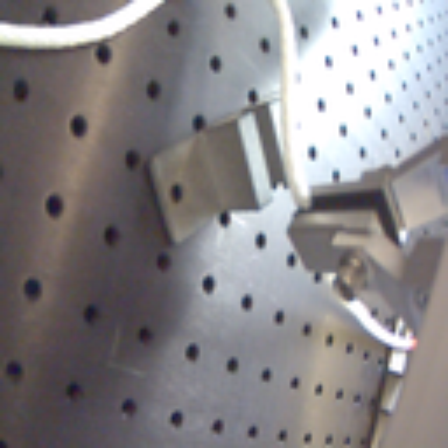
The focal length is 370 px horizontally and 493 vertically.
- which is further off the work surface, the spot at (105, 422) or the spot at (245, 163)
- Of the spot at (105, 422) and the spot at (245, 163), the spot at (245, 163) is higher.
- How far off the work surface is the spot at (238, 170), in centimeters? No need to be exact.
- The spot at (238, 170) is 2 cm above the work surface.
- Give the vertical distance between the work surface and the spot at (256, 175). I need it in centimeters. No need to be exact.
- The spot at (256, 175) is 3 cm above the work surface.
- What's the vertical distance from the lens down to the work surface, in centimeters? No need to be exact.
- The lens's height over the work surface is 14 cm.
